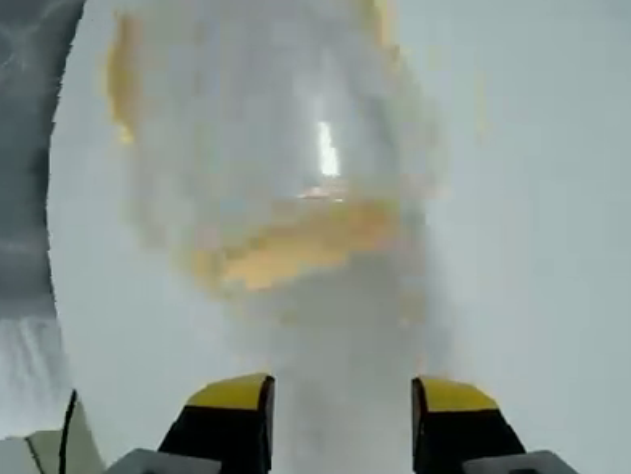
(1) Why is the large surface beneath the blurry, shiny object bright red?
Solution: It is not red; it is white.
(2) Say how far pixel <248, 137> is from the spot seen at <259, 113>.
Solution: Roughly 0.6in in a straight line.
(3) How much farther than pixel <553, 416> is pixel <159, 23> from the camera?
Solution: Looks like 3.3in.
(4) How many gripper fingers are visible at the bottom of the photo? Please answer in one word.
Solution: Two
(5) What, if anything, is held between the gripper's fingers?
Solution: The gripper is not holding anything between its fingers.
